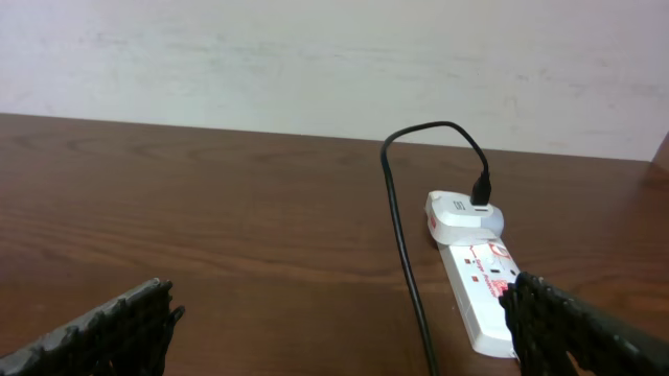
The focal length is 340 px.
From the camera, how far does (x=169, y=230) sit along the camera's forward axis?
0.367 meters

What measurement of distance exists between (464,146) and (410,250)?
0.311 meters

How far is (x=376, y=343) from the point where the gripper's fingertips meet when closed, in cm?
19.1

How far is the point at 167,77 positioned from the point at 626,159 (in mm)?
805

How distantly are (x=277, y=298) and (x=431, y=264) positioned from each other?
154 millimetres

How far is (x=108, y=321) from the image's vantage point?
0.235 feet

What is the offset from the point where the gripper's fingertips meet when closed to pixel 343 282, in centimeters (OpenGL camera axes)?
(1.1, -5.4, -21.9)

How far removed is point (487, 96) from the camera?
21.79 inches

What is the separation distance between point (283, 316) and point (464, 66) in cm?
46.4

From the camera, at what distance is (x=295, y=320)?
27.6 cm

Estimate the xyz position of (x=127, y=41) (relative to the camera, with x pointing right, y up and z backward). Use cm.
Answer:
(-33.5, 23.8, -55.0)

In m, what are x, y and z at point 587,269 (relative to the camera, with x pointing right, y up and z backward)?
(0.262, -0.086, -0.344)

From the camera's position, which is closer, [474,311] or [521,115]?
[474,311]

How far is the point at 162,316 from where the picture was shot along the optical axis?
8.5 cm

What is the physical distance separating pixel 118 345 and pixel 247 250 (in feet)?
0.920

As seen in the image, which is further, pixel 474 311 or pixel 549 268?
pixel 549 268

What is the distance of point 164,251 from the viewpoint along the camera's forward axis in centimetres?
33.9

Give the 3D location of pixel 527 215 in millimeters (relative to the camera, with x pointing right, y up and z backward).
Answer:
(245, -37, -421)

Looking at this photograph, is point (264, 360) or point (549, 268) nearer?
point (264, 360)

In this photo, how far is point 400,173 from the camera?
497 mm

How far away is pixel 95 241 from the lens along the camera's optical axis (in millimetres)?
346

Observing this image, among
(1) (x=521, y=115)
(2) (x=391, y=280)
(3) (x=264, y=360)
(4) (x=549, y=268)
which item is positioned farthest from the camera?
(1) (x=521, y=115)

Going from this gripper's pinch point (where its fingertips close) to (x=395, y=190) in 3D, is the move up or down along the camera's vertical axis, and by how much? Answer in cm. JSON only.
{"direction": "up", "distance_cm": 2.9}

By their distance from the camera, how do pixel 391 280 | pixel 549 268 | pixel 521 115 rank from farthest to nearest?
1. pixel 521 115
2. pixel 549 268
3. pixel 391 280

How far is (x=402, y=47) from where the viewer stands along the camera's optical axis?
0.526 m

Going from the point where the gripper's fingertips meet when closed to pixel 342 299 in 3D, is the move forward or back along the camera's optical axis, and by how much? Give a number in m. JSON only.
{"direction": "forward", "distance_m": 0.202}

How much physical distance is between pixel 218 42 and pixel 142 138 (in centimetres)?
20.3
